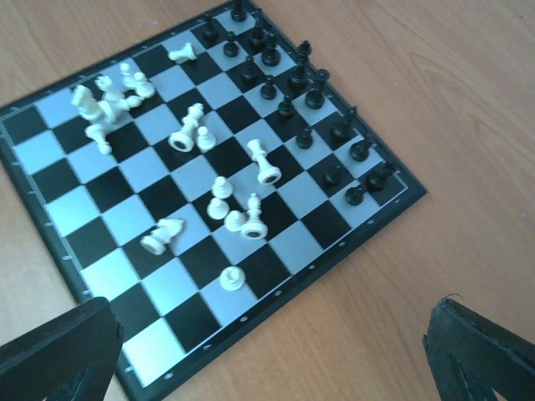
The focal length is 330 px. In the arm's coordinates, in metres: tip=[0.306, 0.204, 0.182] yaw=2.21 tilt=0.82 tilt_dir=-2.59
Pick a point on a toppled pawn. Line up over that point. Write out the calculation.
Toppled pawn: pixel (231, 49)
Going straight down, the gripper lands at: (251, 321)
Offset right in the picture ≈ -0.028 m
Offset up in the picture ≈ 0.246 m
Picture right, in the arm's axes = (cos(yaw), sin(yaw)) = (cos(2.21), sin(2.21)) = (-0.597, 0.803)
Picture up, in the arm's axes = (-sin(yaw), cos(yaw)) = (-0.803, -0.597)
Move = offset right * picture right + offset up * picture up = -0.028 * (-0.597, 0.803) + 0.246 * (-0.803, -0.597) = (-0.181, -0.169) m
Goal = tip + move = (0.306, 0.204) + (-0.181, -0.169) = (0.125, 0.035) m
Distance to move = sqrt((-0.181)^2 + (-0.169)^2) = 0.248 m
Lined up to begin with (within 0.02 m)? 0.248 >= 0.02, so no
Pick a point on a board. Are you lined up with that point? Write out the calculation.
Board: pixel (92, 202)
Going straight down, the gripper lands at: (251, 321)
Offset right in the picture ≈ -0.131 m
Offset up in the picture ≈ 0.087 m
Picture right, in the arm's axes = (cos(yaw), sin(yaw)) = (cos(2.21), sin(2.21)) = (-0.597, 0.803)
Picture up, in the arm's axes = (-sin(yaw), cos(yaw)) = (-0.803, -0.597)
Move = offset right * picture right + offset up * picture up = -0.131 * (-0.597, 0.803) + 0.087 * (-0.803, -0.597) = (0.008, -0.157) m
Goal = tip + move = (0.306, 0.204) + (0.008, -0.157) = (0.314, 0.047) m
Distance to move = sqrt(0.008^2 + (-0.157)^2) = 0.157 m
Lined up (within 0.02 m)? 0.157 >= 0.02, so no
